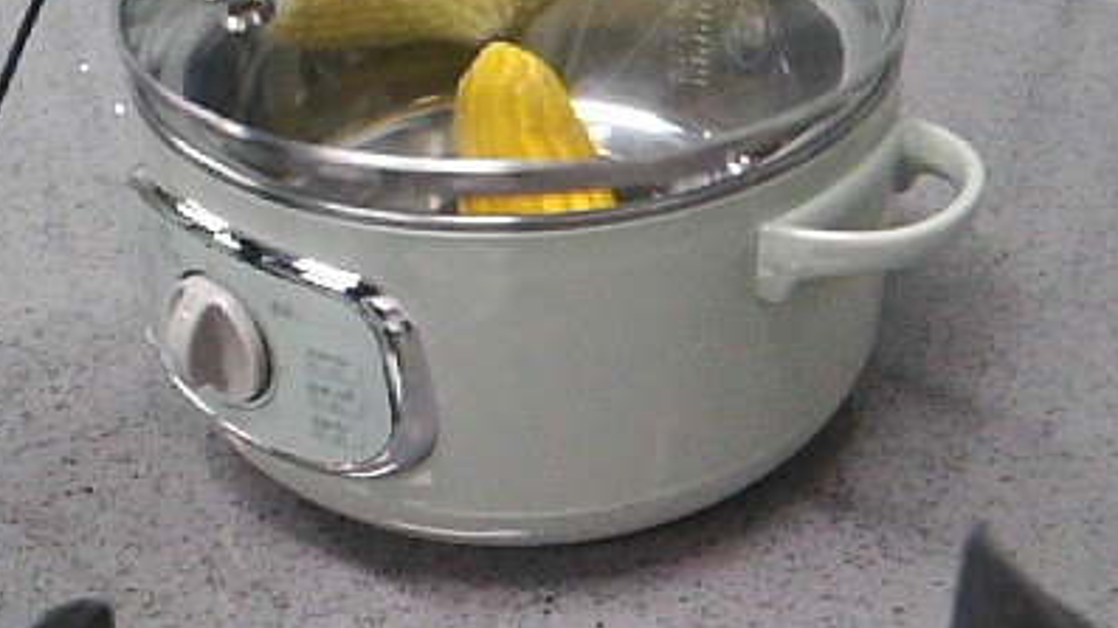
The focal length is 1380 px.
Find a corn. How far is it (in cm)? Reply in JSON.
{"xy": [511, 116], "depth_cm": 45.9}
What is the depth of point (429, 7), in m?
0.524
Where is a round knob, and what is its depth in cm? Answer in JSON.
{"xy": [218, 350], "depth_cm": 38.8}
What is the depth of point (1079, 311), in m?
0.520
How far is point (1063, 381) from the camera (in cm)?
49.0
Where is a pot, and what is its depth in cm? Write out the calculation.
Position in the image: (449, 373)
Opposite edges: (140, 240), (980, 180)
Span in the image = sqrt((980 - 140)**2 + (240 - 180)**2) = 842 px
True span ~ 23.5 cm
Depth = focal length * true span / span in the image = 1380 * 23.5 / 842 = 38.5 cm
